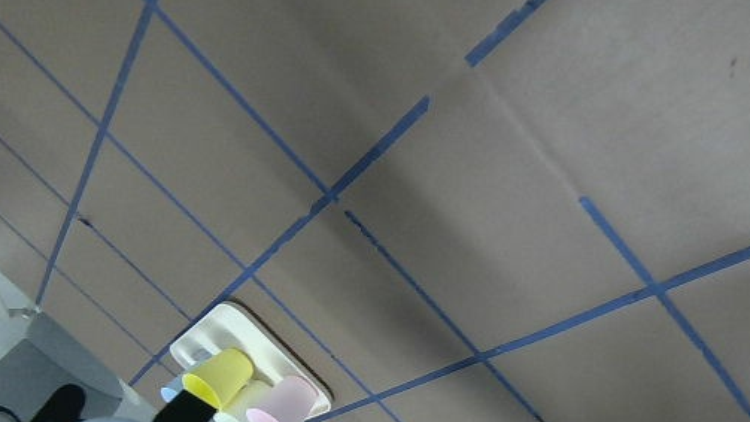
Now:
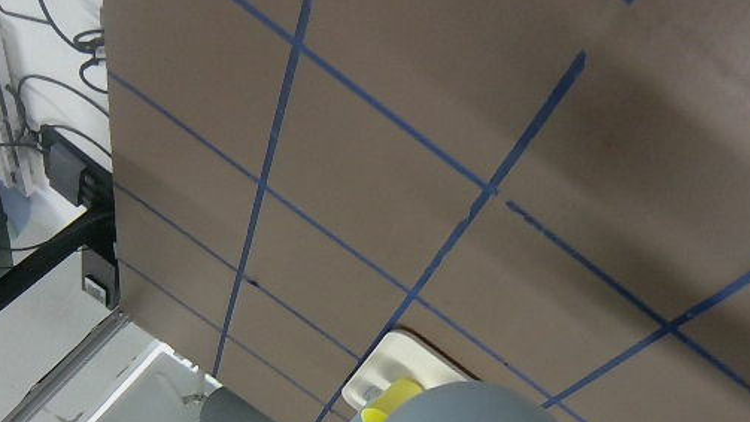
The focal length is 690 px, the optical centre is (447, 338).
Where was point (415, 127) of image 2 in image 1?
[263, 118]
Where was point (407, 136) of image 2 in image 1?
[255, 124]
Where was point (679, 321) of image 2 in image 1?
[489, 354]
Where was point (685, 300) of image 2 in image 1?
[496, 337]
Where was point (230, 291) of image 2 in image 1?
[60, 224]
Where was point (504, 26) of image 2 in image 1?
[357, 50]
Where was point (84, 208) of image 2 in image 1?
out of view
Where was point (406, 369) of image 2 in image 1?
[237, 340]
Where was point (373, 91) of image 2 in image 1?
[224, 72]
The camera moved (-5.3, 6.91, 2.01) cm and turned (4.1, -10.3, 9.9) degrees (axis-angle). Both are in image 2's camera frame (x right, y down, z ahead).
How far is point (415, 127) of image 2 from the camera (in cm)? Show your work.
In image 1: (263, 118)
Lens distortion: small
With the camera's turn undone = (263, 118) rotated by (-4.1, 10.3, -9.9) degrees = (364, 200)
Disparity in y = 200 - 127 = 73 px
Pixels from centre = 200 - 338 = -138 px
Depth = (focal length × move down - pixels from centre × move ahead) / disparity = (690 × 6.91 - (-138) × 2.01) / 73 = (4767.9 - (-277.38)) / 73 = 5045.28 / 73 = 69.1 cm
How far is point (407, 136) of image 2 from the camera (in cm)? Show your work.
In image 1: (255, 124)
Lens distortion: small
With the camera's turn undone = (255, 124) rotated by (-4.1, 10.3, -9.9) degrees = (358, 207)
Disparity in y = 207 - 136 = 71 px
Pixels from centre = 207 - 338 = -131 px
Depth = (focal length × move down - pixels from centre × move ahead) / disparity = (690 × 6.91 - (-131) × 2.01) / 71 = (4767.9 - (-263.31)) / 71 = 5031.21 / 71 = 70.9 cm
